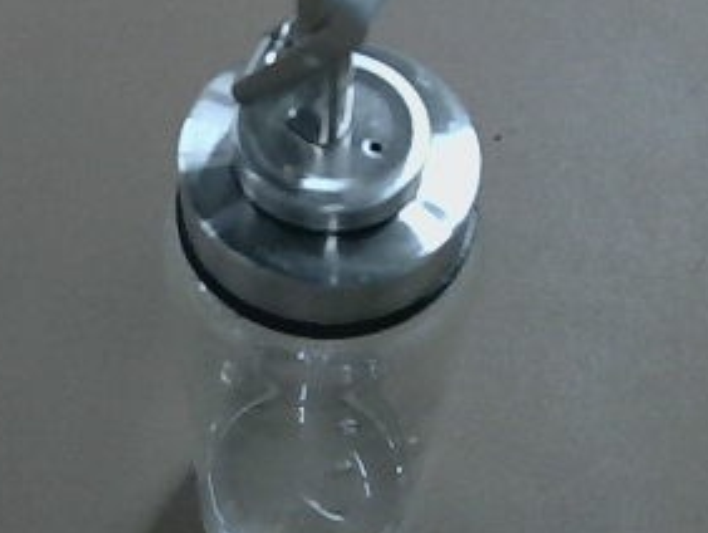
Q1. Compute the depth of the surface at x=576, y=101 in camera coordinates. Answer in cm.
A1. 40.8 centimetres

Q2. how far away is the surface at x=116, y=177 from the surface at x=71, y=227
Answer in cm.
A2. 2.4 centimetres

Q3. The surface at x=488, y=403 — depth, in cm?
A3. 35.3 centimetres

Q4. Give the 3D distance separating the surface at x=488, y=403 and the surface at x=666, y=509. Answer in cm.
A4. 5.8 centimetres

